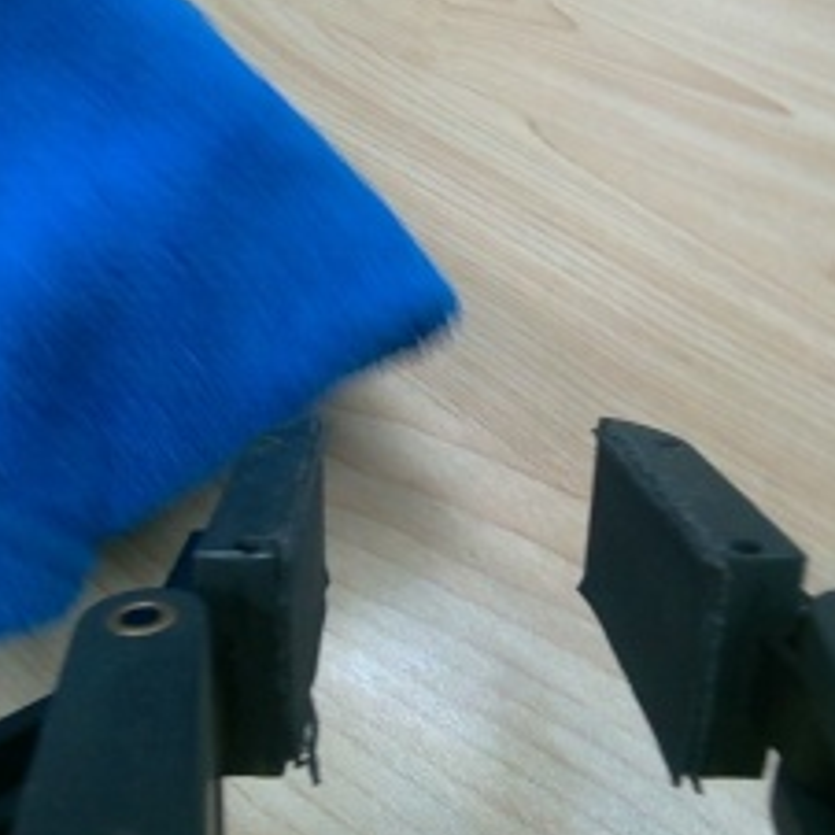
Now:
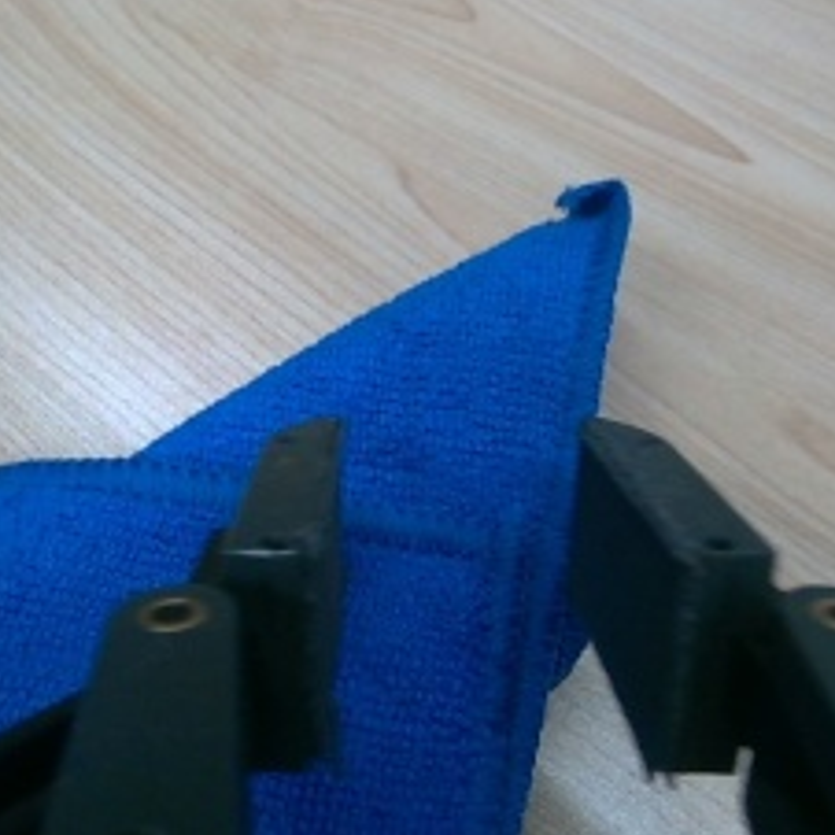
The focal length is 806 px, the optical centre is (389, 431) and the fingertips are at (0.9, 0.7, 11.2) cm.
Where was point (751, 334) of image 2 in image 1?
[799, 219]
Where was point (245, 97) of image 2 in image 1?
[412, 78]
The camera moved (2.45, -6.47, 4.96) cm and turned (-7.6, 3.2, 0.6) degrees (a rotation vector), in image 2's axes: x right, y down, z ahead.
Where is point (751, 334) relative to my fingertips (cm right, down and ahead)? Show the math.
In image 1: (799, 219)
Lens distortion: small
Without the rotation = (799, 219) rotated by (7.6, -3.2, -0.6) degrees = (758, 103)
Disparity in y = 103 - 334 = -231 px
Pixels from centre = 103 - 431 = -328 px
Depth = (focal length * move down - pixels from centre * move ahead) / disparity = (806 * (-6.47) - (-328) * 4.96) / (-231) = (-5214.82 - (-1626.88)) / (-231) = -3587.94 / (-231) = 15.5 cm
Right of the camera = (x - centre x) * depth / focal length = (751 - 389) * 15.5 / 806 = 7.0 cm
Down from the camera = (y - centre y) * depth / focal length = (334 - 431) * 15.5 / 806 = -1.9 cm
From the fingertips = (right, down, depth) - fingertips = (7.0, -1.9, 15.5) - (0.9, 0.7, 11.2) = (6.1, -2.6, 4.3) cm
If I closed now, would that point be between the fingertips? no
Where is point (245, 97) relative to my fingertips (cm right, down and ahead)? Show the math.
In image 1: (412, 78)
Lens distortion: small
Without the rotation = (412, 78) rotated by (7.6, -3.2, -0.6) degrees = (362, -58)
Disparity in y = -58 - 97 = -155 px
Pixels from centre = -58 - 431 = -489 px
Depth = (focal length * move down - pixels from centre * move ahead) / disparity = (806 * (-6.47) - (-489) * 4.96) / (-155) = (-5214.82 - (-2425.44)) / (-155) = -2789.38 / (-155) = 18.0 cm
Right of the camera = (x - centre x) * depth / focal length = (245 - 389) * 18.0 / 806 = -3.2 cm
Down from the camera = (y - centre y) * depth / focal length = (97 - 431) * 18.0 / 806 = -7.5 cm
From the fingertips = (right, down, depth) - fingertips = (-3.2, -7.5, 18.0) - (0.9, 0.7, 11.2) = (-4.1, -8.2, 6.8) cm
If I closed now, would that point be between the fingertips? no
